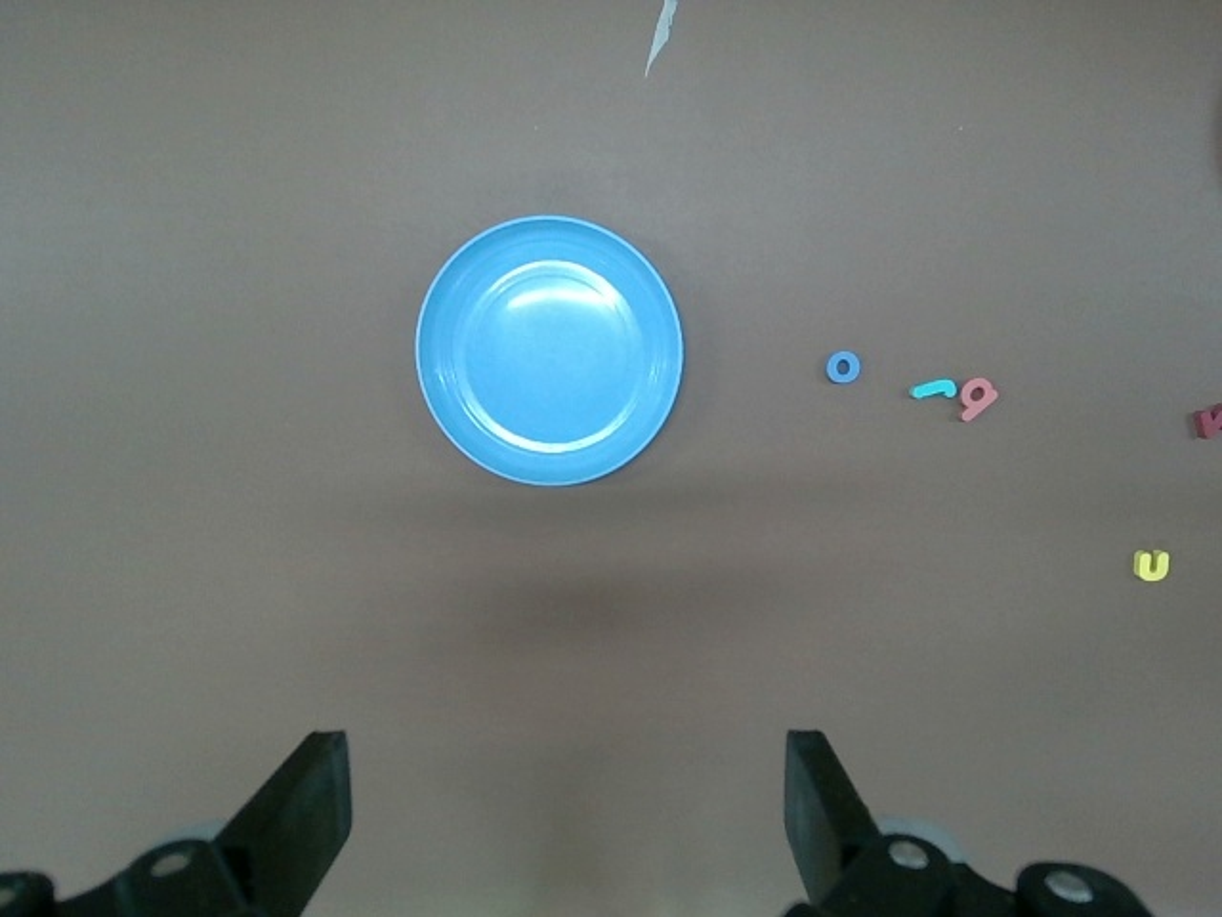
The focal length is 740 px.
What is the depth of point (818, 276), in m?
0.558
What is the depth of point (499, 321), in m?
0.560
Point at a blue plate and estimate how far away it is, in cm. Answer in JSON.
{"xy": [548, 339], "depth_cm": 56.3}
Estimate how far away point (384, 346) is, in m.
0.568
